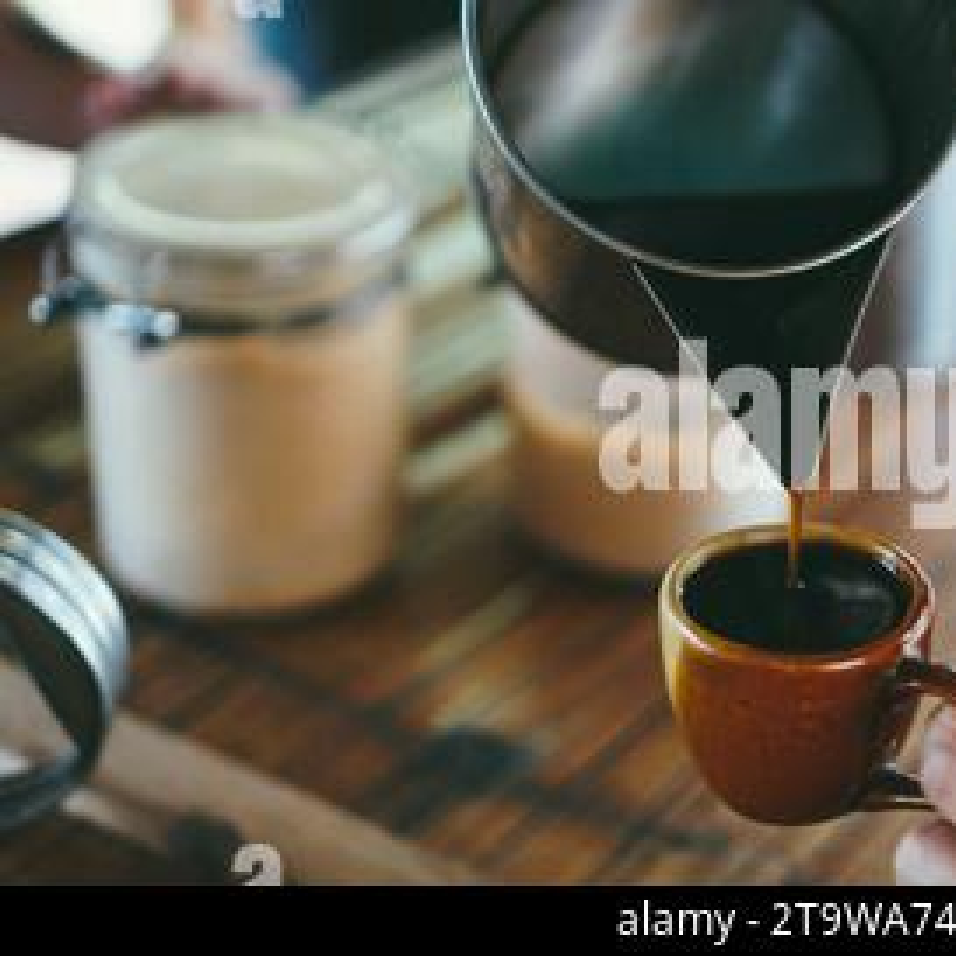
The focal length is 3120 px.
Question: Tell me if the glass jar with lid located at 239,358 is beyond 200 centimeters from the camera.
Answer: no

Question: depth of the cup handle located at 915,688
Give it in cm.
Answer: 72.6

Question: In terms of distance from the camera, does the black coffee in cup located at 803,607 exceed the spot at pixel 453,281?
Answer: no

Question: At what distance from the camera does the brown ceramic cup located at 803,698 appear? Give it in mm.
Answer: 721

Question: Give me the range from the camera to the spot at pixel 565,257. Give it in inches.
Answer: 29.6

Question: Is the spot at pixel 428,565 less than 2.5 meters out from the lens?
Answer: yes

